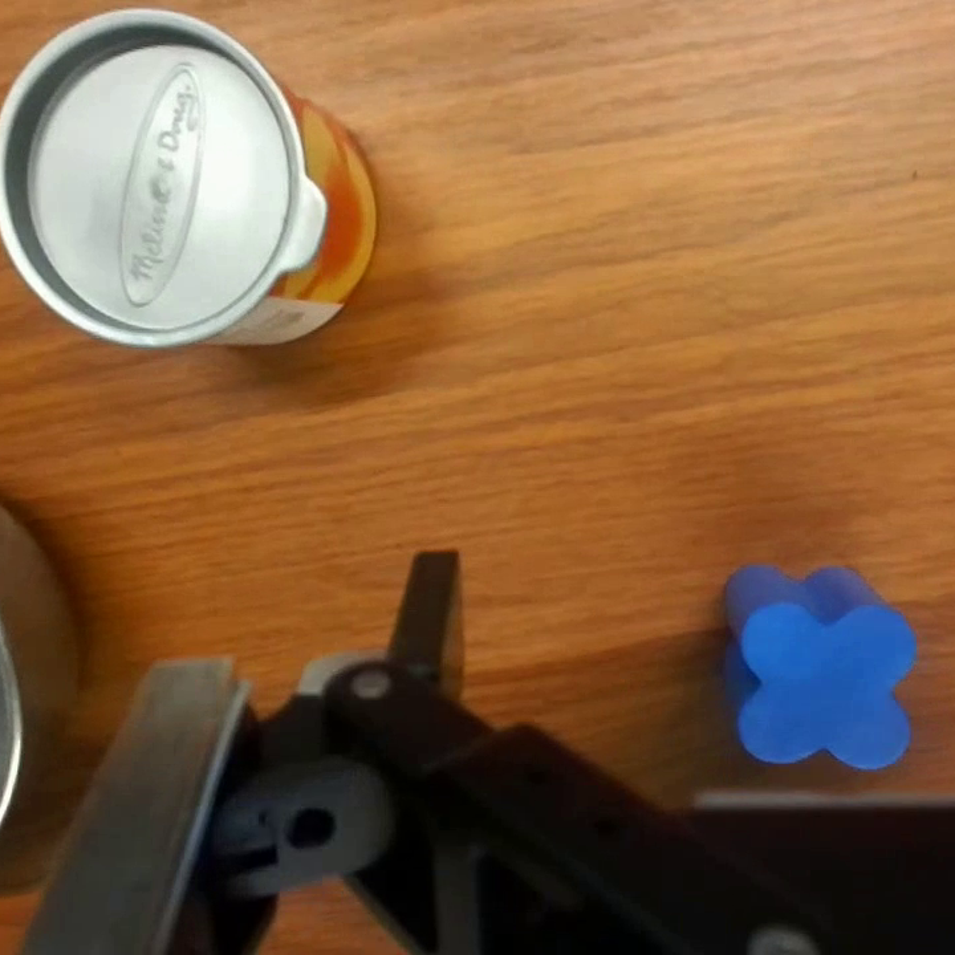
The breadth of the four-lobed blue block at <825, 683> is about 4.0 centimetres.
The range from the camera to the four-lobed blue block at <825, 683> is 21.2 centimetres.
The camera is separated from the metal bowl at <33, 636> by 22.9 centimetres.
